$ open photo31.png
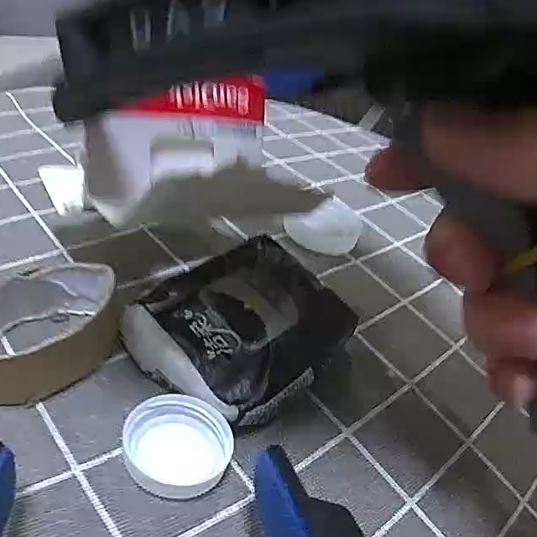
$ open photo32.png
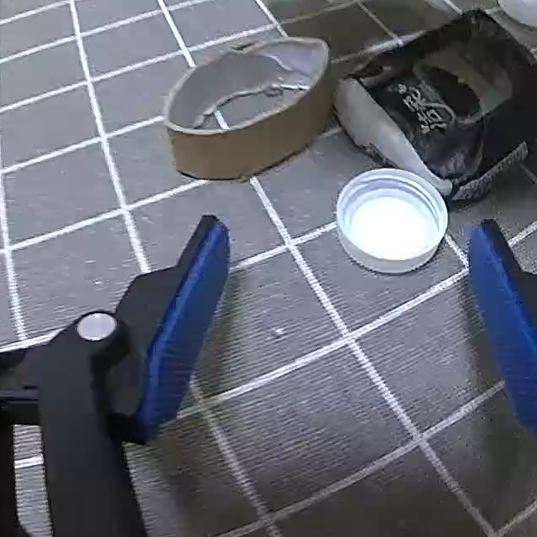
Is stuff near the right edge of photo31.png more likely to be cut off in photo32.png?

yes

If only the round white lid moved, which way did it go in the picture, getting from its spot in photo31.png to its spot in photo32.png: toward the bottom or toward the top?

toward the top

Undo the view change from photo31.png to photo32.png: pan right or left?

right

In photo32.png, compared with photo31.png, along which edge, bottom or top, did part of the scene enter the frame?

bottom

